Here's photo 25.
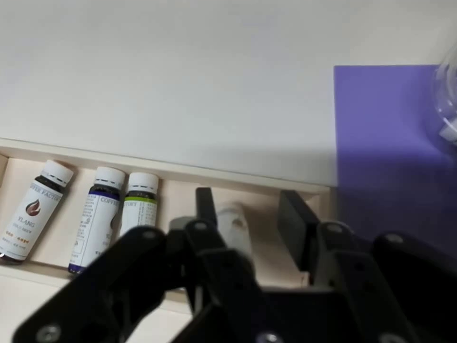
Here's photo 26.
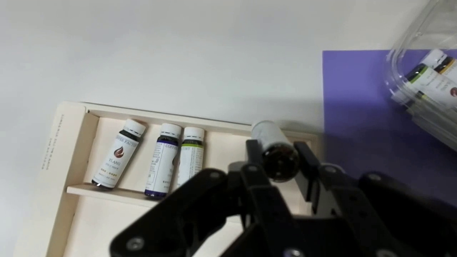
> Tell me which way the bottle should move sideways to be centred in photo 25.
right
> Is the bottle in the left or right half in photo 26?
left
